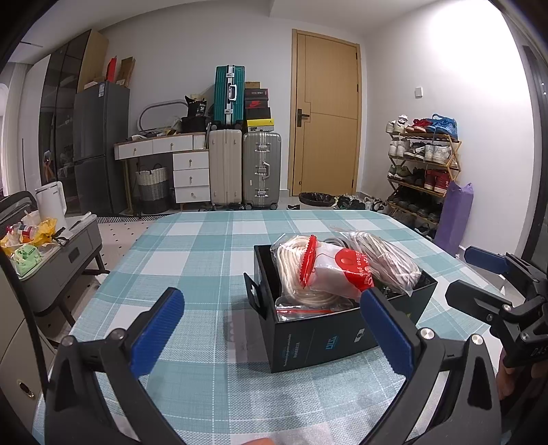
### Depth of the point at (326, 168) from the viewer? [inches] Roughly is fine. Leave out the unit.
97

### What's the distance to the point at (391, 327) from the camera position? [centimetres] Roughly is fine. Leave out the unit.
7

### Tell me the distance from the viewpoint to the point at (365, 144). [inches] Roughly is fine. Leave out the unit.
94

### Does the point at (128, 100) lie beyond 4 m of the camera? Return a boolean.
False

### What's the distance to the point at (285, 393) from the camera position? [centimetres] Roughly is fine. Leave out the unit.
14

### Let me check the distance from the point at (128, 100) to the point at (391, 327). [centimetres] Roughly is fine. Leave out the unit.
272

